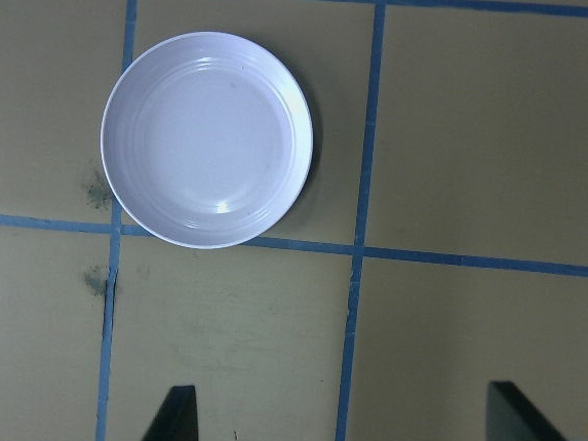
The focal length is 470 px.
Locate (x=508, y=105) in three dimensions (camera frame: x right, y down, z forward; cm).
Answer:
(19.9, -10.7, 43.4)

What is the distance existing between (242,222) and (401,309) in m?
0.173

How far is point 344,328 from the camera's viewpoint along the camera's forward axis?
456mm

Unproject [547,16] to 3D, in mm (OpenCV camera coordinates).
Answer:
(233, -187, 429)

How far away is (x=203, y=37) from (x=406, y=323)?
1.071 feet

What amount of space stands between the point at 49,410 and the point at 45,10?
40.2 centimetres

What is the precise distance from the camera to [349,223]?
452 mm

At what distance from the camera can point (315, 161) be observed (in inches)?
17.82

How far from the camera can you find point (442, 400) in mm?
450

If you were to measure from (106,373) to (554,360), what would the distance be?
435mm

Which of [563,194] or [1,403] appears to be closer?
[563,194]

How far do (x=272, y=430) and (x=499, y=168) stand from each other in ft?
1.090

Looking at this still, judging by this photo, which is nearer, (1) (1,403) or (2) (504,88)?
(2) (504,88)

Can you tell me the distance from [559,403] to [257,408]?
288mm

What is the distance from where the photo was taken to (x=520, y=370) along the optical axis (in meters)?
0.442

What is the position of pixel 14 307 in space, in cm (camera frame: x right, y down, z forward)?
(-28.3, 8.8, 48.6)

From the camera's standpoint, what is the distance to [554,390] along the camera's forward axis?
0.440 meters

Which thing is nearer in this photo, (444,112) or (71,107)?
(444,112)

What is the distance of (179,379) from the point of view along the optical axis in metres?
0.473

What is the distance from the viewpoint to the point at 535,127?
433 mm

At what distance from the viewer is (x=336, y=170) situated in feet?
1.480
